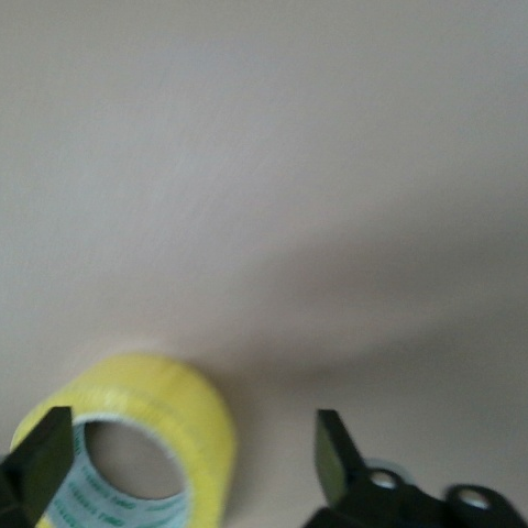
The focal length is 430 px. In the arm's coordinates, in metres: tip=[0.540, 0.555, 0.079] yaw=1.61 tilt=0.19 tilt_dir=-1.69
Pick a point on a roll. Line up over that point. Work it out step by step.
Roll: pixel (150, 393)
Going straight down, the gripper lands at: (233, 357)
Error right in the image ≈ -0.034 m
Error up in the image ≈ -0.008 m
Image right, in the arm's axes = (cos(yaw), sin(yaw)) = (cos(1.61), sin(1.61)) = (-0.039, 0.999)
Image up, in the arm's axes = (-sin(yaw), cos(yaw)) = (-0.999, -0.039)
Move = error right × image right + error up × image up = -0.034 × (-0.039, 0.999) + (-0.008) × (-0.999, -0.039) = (0.009, -0.034) m
New position = tip + move = (0.540, 0.555) + (0.009, -0.034) = (0.549, 0.521) m
Length of the move = √(0.009² + (-0.034)²) = 0.035 m
Lined up before the move (within 0.02 m)? 0.035 ≥ 0.02, so no
